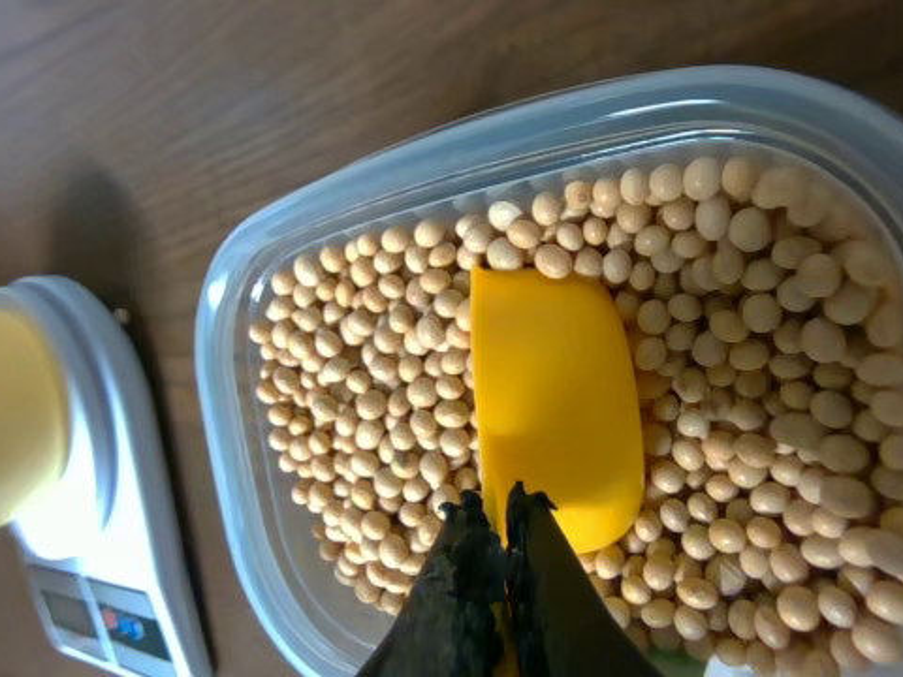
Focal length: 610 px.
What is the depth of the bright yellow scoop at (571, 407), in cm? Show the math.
True size ≈ 3.1 cm
Endpoints: (476, 415), (636, 402)
Size in the image = √((636 - 476)² + (415 - 402)²) = 161 px
Depth = focal length · true size / size in the image = 610 · 3.1 / 161 = 11.7 cm
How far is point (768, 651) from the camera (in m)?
0.109
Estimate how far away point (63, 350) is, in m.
0.277
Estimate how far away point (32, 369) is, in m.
0.268
